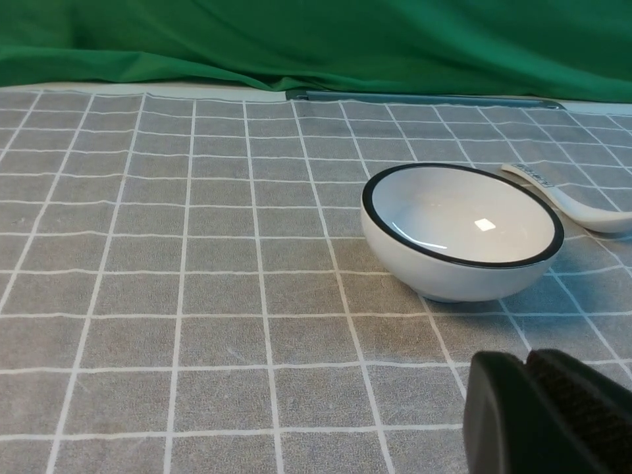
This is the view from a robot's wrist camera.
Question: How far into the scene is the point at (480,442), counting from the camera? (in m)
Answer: That's 0.110m.

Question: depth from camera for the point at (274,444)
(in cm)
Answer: The depth is 26.4cm.

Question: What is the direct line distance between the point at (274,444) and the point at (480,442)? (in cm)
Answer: It's about 17.0cm.

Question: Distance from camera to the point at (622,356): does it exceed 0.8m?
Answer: No.

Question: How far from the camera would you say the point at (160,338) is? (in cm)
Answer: About 30.9cm.

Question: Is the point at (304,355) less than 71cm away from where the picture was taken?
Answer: Yes.

